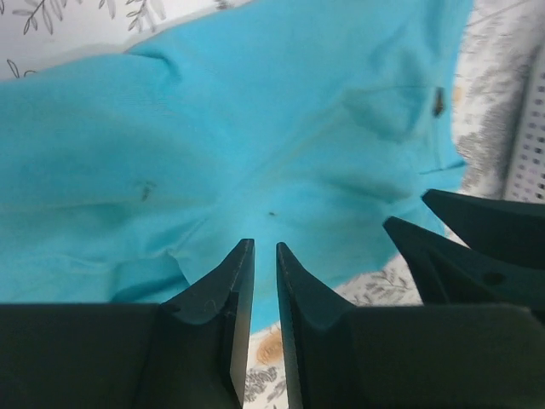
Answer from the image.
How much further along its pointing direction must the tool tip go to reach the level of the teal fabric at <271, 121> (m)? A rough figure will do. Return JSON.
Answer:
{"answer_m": 0.07}
